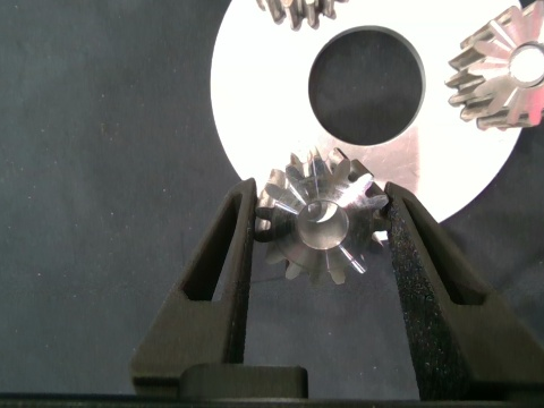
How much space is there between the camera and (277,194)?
0.110m

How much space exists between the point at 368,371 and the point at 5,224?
203 millimetres

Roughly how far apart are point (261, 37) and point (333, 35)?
0.103ft

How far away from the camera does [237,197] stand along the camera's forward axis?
0.110 metres

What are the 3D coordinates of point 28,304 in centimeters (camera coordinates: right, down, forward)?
(-13.0, 5.4, 20.1)

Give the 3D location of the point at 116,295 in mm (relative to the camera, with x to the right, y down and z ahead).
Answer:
(-81, 48, 195)

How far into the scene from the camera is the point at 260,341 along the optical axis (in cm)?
19.2

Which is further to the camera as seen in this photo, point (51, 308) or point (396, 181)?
point (51, 308)

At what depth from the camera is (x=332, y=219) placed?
10.8 centimetres

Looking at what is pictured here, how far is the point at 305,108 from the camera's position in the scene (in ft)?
0.531

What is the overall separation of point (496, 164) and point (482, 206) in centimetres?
2.1

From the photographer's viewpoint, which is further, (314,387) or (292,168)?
(314,387)

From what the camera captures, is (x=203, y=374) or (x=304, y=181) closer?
(x=203, y=374)

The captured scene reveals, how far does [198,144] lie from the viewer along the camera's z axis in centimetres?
17.6

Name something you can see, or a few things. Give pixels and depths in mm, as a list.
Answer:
- disc (255,92): 163 mm

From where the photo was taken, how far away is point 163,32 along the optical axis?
6.65 inches

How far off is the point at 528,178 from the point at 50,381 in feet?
0.883

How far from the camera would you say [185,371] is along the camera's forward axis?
0.063m
